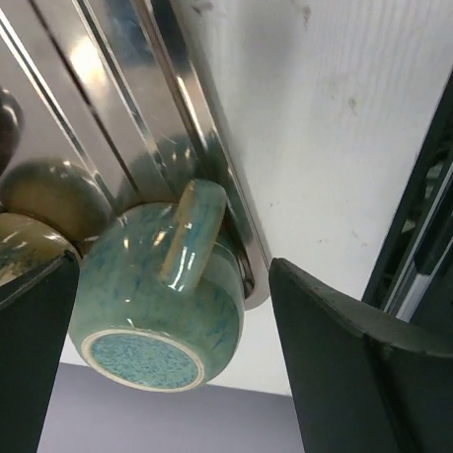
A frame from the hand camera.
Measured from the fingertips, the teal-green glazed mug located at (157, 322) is 5.1 cm away.
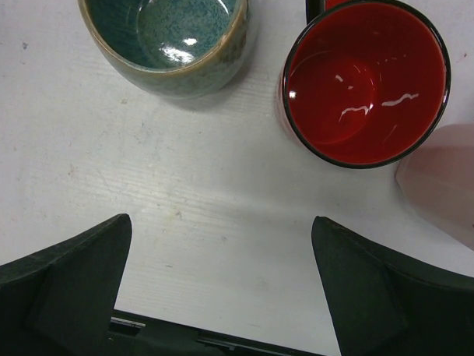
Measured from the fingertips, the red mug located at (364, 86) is 16.7 cm away.
